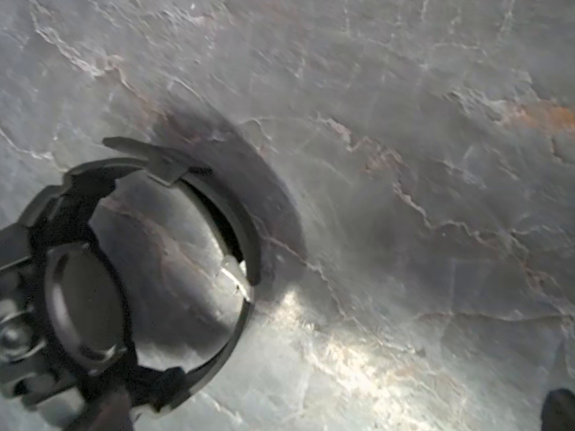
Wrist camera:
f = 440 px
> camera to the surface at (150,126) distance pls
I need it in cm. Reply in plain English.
The surface at (150,126) sits 15.9 cm from the camera.
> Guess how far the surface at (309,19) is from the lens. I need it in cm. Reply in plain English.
The estimated depth of the surface at (309,19) from the camera is 13.7 cm.
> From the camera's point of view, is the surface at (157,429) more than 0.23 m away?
nope
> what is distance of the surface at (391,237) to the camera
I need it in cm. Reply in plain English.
The depth of the surface at (391,237) is 13.8 cm.
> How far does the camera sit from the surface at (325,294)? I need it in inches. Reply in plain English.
The surface at (325,294) has a depth from the camera of 5.8 in.
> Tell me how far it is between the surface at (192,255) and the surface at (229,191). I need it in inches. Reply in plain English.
In the real scene, the surface at (192,255) and the surface at (229,191) are separated by 1.1 in, point to point.
